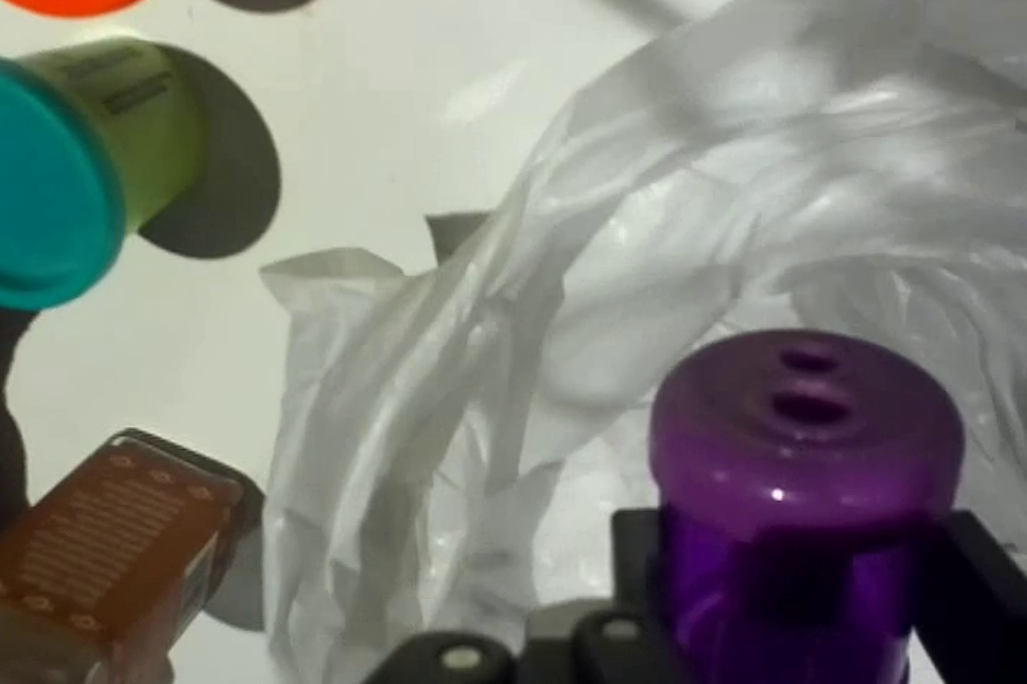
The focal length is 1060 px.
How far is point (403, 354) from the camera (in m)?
0.20
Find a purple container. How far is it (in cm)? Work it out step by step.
Location: (803, 541)
Opposite edges: (663, 515), (911, 577)
Size in pixels = √((911 − 663)² + (577 − 515)²) = 256 px
Physical size ≈ 3.6 cm
Distance = focal length × physical size / size in pixels = 1060 × 3.6 / 256 = 14.9 cm
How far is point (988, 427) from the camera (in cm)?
24.9
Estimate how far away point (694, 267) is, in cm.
22.9
